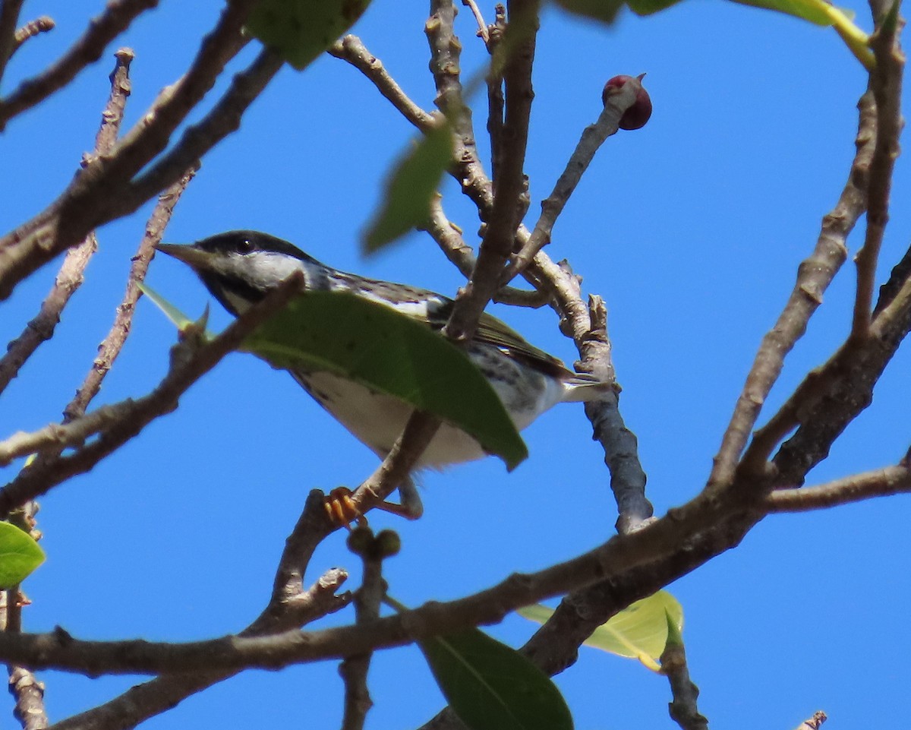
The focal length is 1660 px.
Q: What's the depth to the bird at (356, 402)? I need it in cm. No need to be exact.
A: About 41 centimetres.
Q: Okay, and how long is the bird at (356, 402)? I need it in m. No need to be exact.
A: About 0.12 metres.
